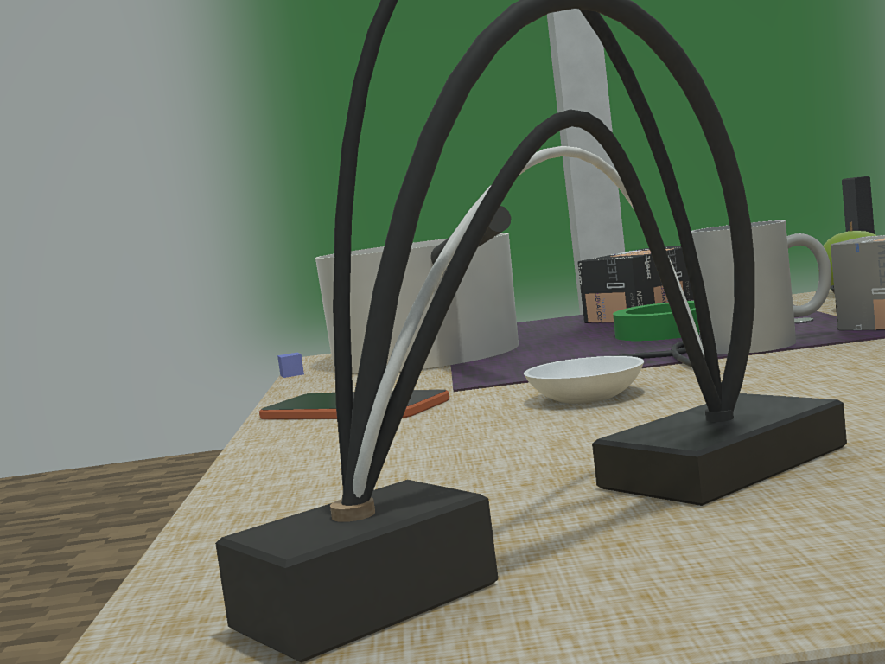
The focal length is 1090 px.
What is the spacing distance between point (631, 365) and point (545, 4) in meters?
0.404

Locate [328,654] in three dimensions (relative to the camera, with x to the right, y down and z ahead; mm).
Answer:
(-40, 113, 382)

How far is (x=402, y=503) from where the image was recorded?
42.8 cm

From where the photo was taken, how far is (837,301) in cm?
95.0

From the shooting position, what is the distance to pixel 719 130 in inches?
20.12

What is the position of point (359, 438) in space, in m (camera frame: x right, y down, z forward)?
(-0.031, 0.041, 0.415)

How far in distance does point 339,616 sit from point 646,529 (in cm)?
15.6

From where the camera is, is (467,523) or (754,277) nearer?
(467,523)

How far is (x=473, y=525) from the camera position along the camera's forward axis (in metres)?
0.423

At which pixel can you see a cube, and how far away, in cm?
[290,365], 111.2 cm

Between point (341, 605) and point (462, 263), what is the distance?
0.137 metres

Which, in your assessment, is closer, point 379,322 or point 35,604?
point 379,322

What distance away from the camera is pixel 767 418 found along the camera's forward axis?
547 mm

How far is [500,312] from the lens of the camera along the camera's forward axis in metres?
1.073

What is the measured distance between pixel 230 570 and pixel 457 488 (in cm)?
20.1

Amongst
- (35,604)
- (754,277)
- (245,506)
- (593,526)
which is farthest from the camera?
(35,604)

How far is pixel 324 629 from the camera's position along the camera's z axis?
0.381 meters

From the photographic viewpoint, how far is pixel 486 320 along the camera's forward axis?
1057 mm

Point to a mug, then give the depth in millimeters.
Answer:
(768,283), 890 millimeters
